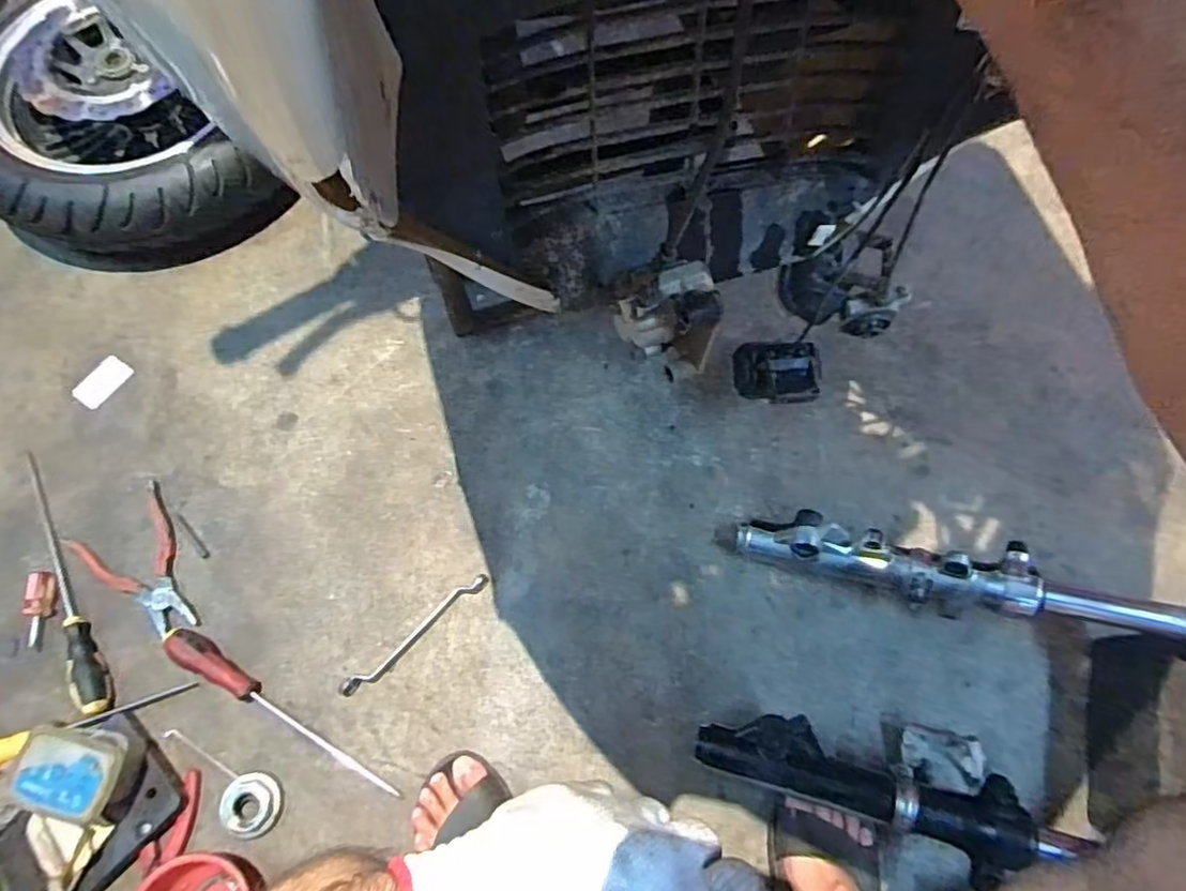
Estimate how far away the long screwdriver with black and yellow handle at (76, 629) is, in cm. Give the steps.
Edge pixels: (26, 454), (101, 714)
Actual size across the view ~ 30.4 cm
Size in pixels = sqrt((101 - 26)**2 + (714 - 454)**2) = 271 px
Focal length ~ 650 px
Depth = focal length * actual size / size in pixels = 650 * 30.4 / 271 = 72.9 cm
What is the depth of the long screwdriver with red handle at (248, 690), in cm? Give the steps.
Edge pixels: (163, 647), (399, 791)
Actual size across the view ~ 29.5 cm
Size in pixels = sqrt((399 - 163)**2 + (791 - 647)**2) = 276 px
Depth = focal length * actual size / size in pixels = 650 * 29.5 / 276 = 69.5 cm
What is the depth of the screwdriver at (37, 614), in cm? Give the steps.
Edge pixels: (45, 570), (33, 649)
Actual size across the view ~ 8.9 cm
Size in pixels = sqrt((45 - 33)**2 + (649 - 570)**2) = 80 px
Depth = focal length * actual size / size in pixels = 650 * 8.9 / 80 = 72.3 cm
